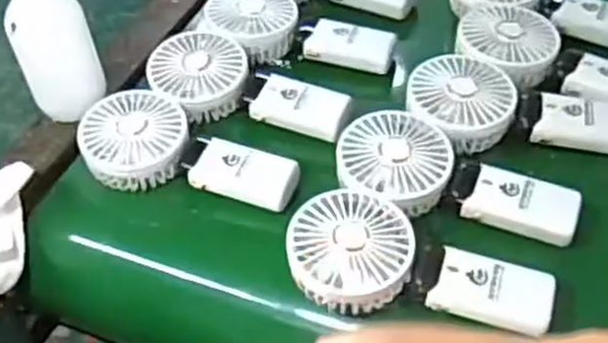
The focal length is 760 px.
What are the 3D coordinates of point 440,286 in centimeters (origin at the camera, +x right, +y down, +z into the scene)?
(9.4, 7.9, 52.1)

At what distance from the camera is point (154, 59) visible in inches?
26.77

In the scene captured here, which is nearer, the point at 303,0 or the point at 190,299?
the point at 190,299

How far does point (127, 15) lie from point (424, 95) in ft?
5.292

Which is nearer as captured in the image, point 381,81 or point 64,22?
point 64,22

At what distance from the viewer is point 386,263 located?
522 millimetres

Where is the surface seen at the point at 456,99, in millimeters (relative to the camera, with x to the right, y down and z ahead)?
(125, -59, 620)

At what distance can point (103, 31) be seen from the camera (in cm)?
211.3

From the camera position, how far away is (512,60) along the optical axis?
2.159 feet

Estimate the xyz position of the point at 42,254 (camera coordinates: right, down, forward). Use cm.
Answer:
(-21.9, 7.0, 63.3)

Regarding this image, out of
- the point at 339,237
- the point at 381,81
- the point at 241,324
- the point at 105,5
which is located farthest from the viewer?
the point at 105,5

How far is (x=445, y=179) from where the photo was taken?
0.569 metres

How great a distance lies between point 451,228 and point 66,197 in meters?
0.323

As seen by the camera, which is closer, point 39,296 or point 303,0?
point 39,296

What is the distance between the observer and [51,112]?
669mm

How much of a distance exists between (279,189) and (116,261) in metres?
0.156

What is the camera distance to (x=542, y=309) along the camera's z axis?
1.662 ft

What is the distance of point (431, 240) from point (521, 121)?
128 millimetres

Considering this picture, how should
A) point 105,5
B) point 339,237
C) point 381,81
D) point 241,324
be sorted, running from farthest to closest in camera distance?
point 105,5, point 381,81, point 241,324, point 339,237

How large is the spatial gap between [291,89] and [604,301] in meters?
0.304

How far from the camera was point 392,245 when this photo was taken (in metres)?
0.531

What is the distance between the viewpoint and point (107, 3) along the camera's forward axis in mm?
2104

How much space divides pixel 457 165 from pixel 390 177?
0.057 m
